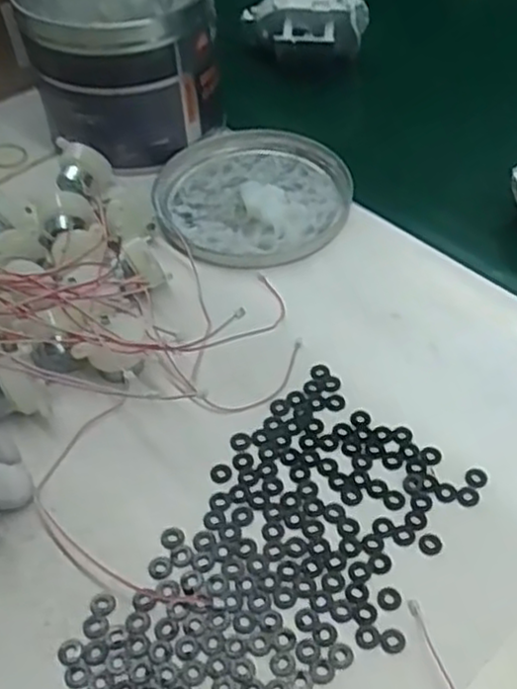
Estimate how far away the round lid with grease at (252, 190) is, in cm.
48.9
